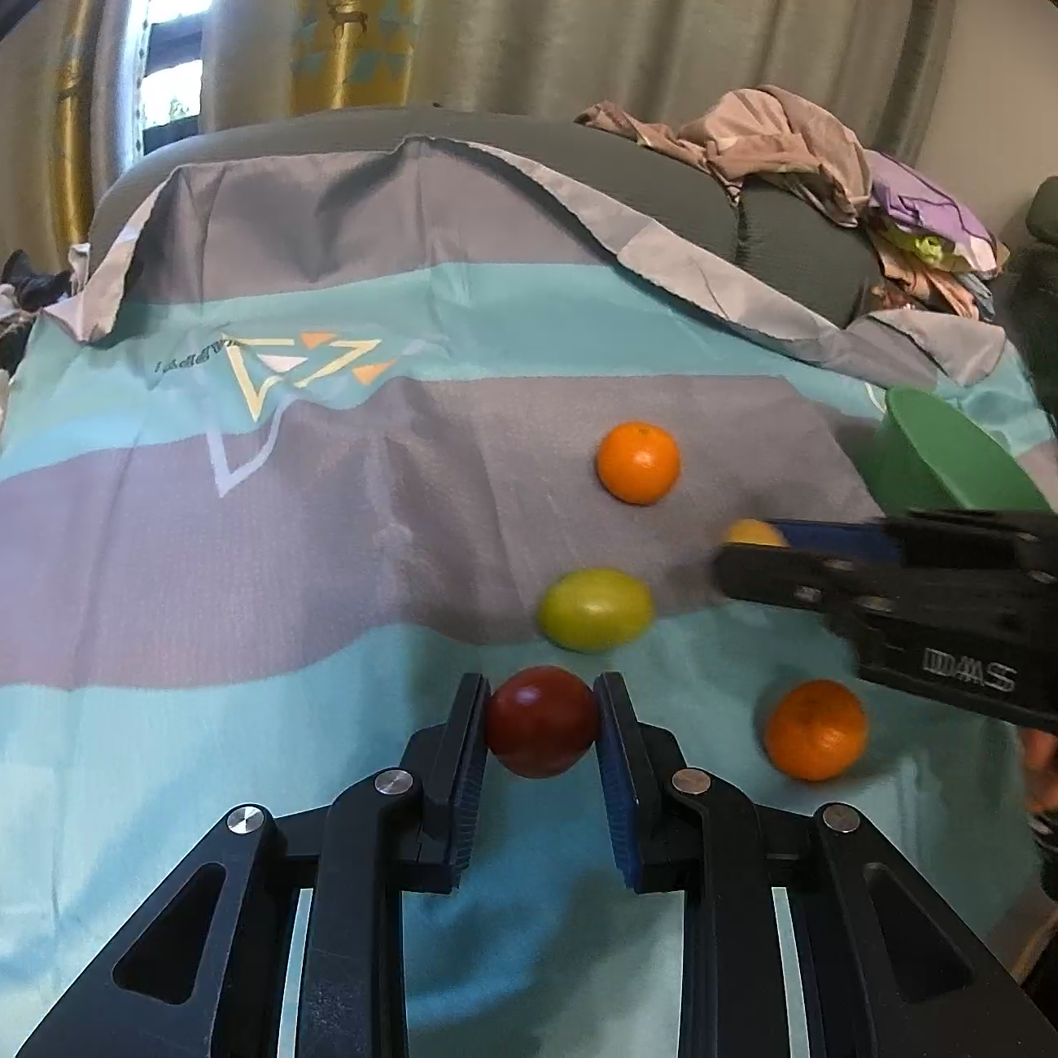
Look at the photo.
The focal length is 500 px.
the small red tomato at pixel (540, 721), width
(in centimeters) 2.6 centimeters
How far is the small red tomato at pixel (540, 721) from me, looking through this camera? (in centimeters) 10.2 centimeters
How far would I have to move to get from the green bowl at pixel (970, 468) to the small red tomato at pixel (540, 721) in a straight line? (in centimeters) 45.4 centimeters
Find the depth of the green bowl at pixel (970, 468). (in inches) 12.7 inches
